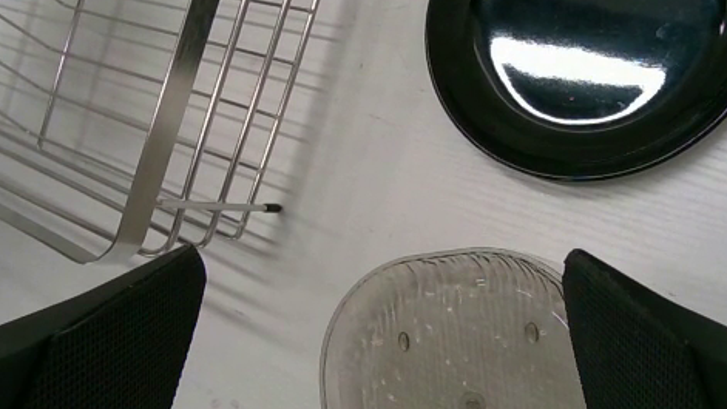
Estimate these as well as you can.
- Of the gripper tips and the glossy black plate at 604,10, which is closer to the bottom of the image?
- the gripper tips
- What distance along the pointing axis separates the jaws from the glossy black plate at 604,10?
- 15.2 centimeters
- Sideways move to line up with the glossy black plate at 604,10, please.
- right by 9.3 centimeters
